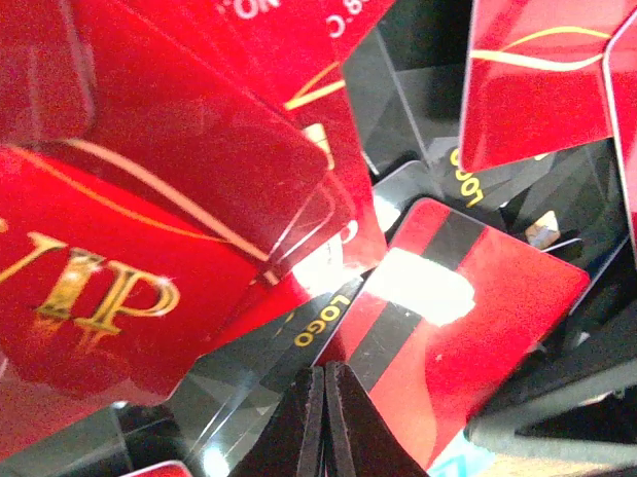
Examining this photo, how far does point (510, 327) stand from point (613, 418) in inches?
2.52

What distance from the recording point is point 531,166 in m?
0.087

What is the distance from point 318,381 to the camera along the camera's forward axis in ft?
0.271

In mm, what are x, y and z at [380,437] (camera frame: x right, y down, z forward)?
(9, 30, 60)

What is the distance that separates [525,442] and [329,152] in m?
0.111

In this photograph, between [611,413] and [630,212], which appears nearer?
[630,212]

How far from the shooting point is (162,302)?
62 mm

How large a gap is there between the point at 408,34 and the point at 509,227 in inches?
2.10

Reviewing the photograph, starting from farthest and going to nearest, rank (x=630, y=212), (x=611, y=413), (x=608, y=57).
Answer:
(x=611, y=413) → (x=630, y=212) → (x=608, y=57)

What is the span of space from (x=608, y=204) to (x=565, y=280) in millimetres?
23

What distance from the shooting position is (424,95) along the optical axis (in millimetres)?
69

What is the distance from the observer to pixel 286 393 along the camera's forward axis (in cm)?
7.7

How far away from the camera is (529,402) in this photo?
0.110m

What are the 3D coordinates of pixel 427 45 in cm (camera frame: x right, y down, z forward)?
(1.8, -3.1, 6.5)

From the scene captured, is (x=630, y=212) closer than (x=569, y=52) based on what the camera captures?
No

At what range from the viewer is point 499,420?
4.47 inches

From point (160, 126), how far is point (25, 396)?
0.048 m

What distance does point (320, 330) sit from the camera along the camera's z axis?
0.085 m

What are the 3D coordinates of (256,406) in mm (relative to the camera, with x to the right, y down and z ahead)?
(-14, 37, 89)

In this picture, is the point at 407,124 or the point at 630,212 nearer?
the point at 407,124

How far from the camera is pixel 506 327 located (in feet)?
0.350

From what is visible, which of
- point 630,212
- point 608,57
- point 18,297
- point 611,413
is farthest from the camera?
point 611,413

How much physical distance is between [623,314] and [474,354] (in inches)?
1.88
